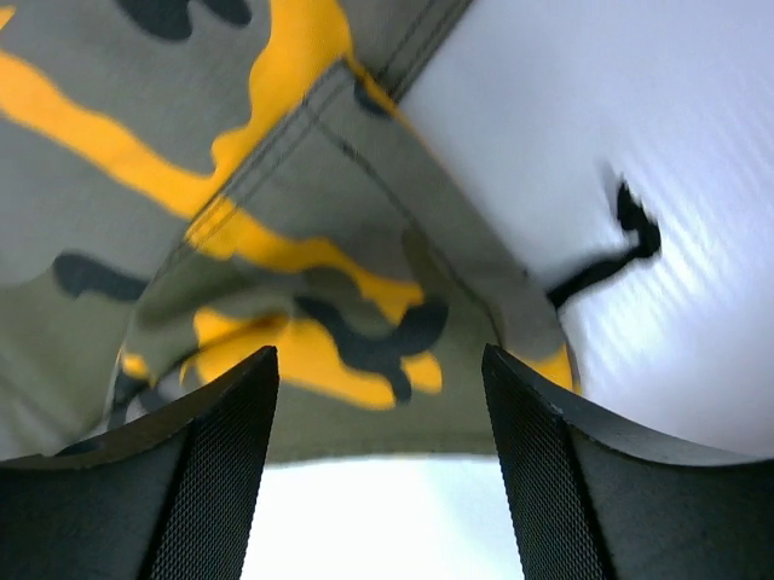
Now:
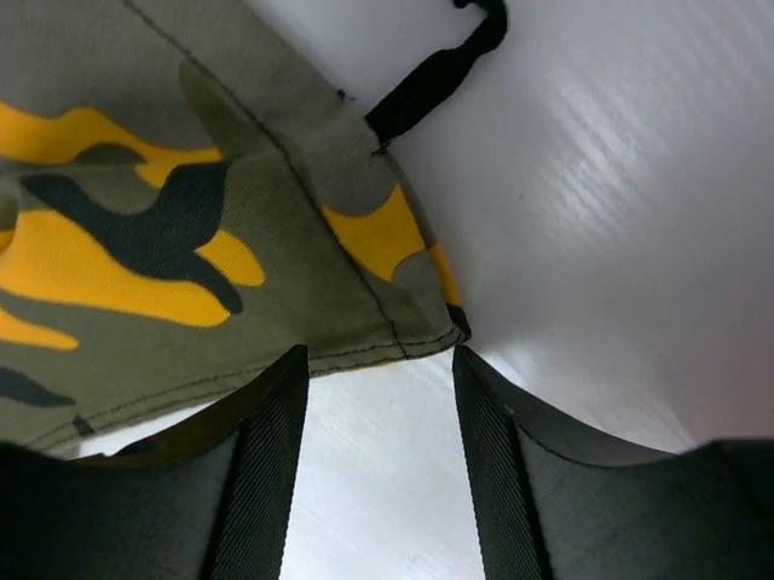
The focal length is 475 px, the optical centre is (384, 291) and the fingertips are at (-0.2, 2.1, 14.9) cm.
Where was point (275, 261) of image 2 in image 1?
[451, 376]
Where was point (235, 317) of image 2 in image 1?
[400, 405]
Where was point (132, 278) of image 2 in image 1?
[342, 368]
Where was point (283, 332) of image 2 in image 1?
[434, 422]
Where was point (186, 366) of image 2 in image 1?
[348, 429]
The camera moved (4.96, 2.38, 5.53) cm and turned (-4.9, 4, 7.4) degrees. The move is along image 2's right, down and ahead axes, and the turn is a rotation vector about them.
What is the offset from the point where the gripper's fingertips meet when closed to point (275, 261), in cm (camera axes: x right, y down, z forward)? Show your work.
Match in image 1: (451, 376)
Lens distortion: small
With the camera's turn undone = (451, 376) rotated by (4.9, -4, -7.4) degrees = (425, 327)
Shift in x = 425 - 275 = 150 px
Pixels from centre = 425 - 384 = 41 px
Depth = (focal length * move right - pixels from centre * move ahead) / shift = (475 * 4.96 - 41 * 5.53) / 150 = (2356 - 226.73) / 150 = 2129.27 / 150 = 14.2 cm
Right of the camera = (x - centre x) * depth / focal length = (275 - 384) * 14.2 / 475 = -3.3 cm
Down from the camera = (y - centre y) * depth / focal length = (261 - 291) * 14.2 / 475 = -0.9 cm
From the fingertips = (right, down, depth) - fingertips = (-3.3, -0.9, 14.2) - (-0.2, 2.1, 14.9) = (-3.1, -3.0, -0.7) cm
Would the fingertips close on that exact spot? no
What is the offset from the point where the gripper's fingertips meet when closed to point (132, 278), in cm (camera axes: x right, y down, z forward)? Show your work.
Match in image 1: (342, 368)
Lens distortion: small
With the camera's turn undone = (342, 368) rotated by (4.9, -4, -7.4) degrees = (317, 334)
Shift in x = 317 - 132 = 185 px
Pixels from centre = 317 - 384 = -67 px
Depth = (focal length * move right - pixels from centre * move ahead) / shift = (475 * 4.96 - (-67) * 5.53) / 185 = (2356 - (-370.51)) / 185 = 2726.51 / 185 = 14.7 cm
Right of the camera = (x - centre x) * depth / focal length = (132 - 384) * 14.7 / 475 = -7.8 cm
Down from the camera = (y - centre y) * depth / focal length = (278 - 291) * 14.7 / 475 = -0.4 cm
From the fingertips = (right, down, depth) - fingertips = (-7.8, -0.4, 14.7) - (-0.2, 2.1, 14.9) = (-7.6, -2.5, -0.2) cm
Would the fingertips close on that exact spot? no
